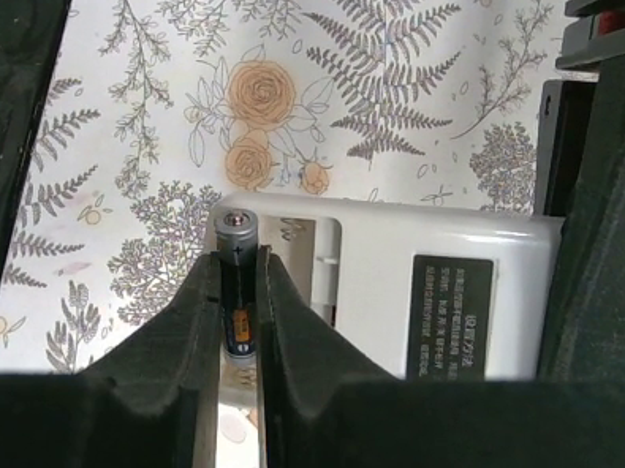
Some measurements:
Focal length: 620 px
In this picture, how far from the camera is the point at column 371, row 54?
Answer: Around 369 millimeters.
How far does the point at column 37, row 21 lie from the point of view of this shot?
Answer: Around 312 millimeters.
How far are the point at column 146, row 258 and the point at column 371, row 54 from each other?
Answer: Around 177 millimeters.
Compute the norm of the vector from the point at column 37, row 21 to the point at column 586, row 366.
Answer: Around 304 millimeters.
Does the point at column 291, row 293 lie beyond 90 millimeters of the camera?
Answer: Yes.
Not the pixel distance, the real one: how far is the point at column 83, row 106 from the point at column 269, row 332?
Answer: Around 264 millimeters.
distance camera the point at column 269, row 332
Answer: Around 96 millimeters.
